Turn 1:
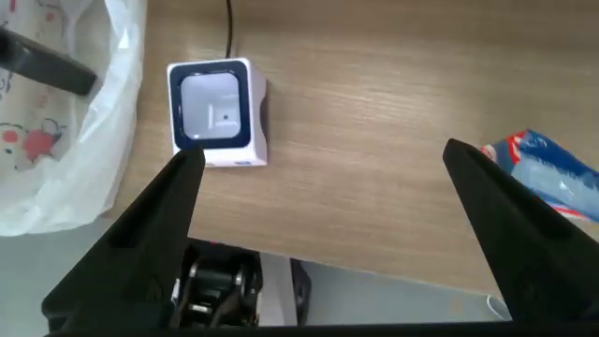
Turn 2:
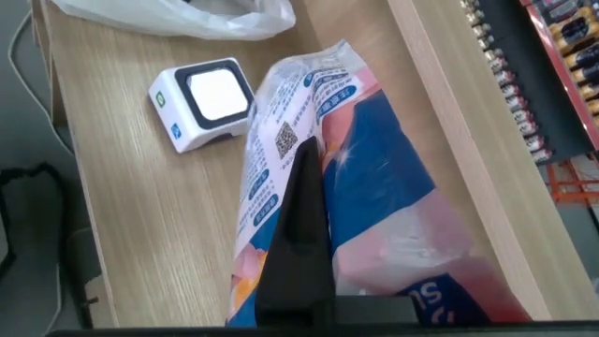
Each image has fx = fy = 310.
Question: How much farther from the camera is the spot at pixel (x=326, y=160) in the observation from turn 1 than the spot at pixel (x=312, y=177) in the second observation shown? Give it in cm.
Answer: 24.6

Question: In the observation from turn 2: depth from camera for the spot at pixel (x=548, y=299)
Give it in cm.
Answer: 28.7

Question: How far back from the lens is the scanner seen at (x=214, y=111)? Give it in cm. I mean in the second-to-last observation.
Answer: 30.6

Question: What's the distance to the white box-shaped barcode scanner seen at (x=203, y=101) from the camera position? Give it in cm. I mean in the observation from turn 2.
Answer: 36.0

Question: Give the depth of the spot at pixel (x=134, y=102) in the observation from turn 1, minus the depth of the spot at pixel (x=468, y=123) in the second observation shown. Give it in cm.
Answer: 6.0

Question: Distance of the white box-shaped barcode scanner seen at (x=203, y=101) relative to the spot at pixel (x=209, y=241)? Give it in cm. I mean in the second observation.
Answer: 16.7

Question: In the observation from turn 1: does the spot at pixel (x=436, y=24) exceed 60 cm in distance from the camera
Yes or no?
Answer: No.

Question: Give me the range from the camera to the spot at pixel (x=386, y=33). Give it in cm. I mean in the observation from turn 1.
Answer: 34.3

